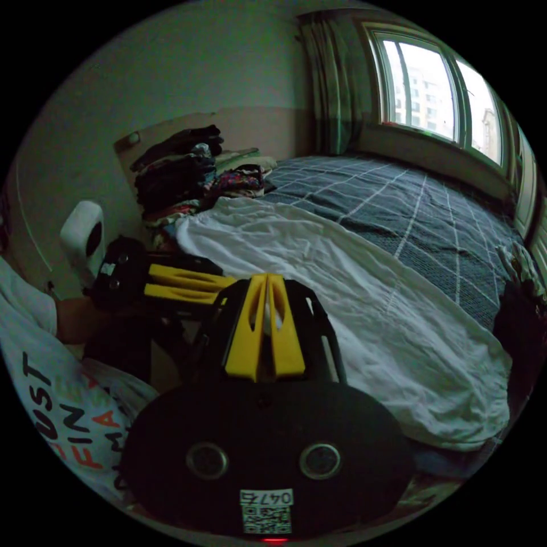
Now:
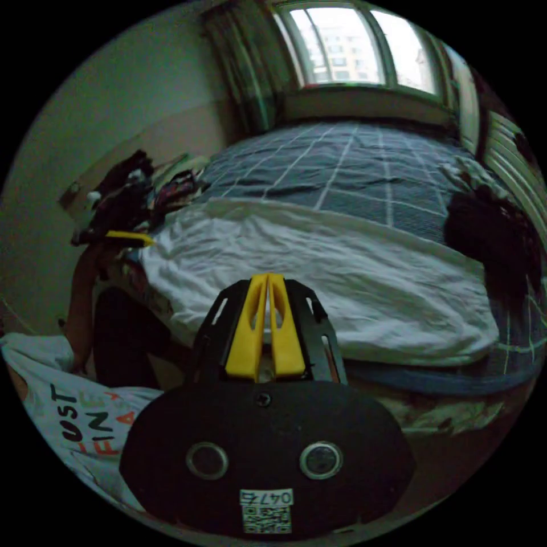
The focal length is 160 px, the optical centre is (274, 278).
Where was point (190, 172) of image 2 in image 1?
[257, 168]
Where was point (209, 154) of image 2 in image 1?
[277, 158]
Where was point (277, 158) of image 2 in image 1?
[351, 187]
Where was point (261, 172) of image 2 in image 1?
[334, 196]
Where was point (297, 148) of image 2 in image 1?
[371, 183]
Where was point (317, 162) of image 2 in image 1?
[393, 205]
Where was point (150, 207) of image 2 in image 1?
[207, 187]
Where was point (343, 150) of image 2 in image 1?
[416, 201]
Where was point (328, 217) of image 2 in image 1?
[407, 275]
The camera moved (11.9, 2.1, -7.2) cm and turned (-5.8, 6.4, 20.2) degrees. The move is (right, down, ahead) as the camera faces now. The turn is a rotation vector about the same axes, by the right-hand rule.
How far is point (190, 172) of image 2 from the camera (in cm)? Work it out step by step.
Same point in image 1: (257, 168)
Lens distortion: too large to triangulate
Depth by eye: about 81.7 cm
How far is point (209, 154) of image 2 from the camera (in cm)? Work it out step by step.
Same point in image 1: (277, 158)
Lens distortion: too large to triangulate
Depth by eye: about 150.6 cm
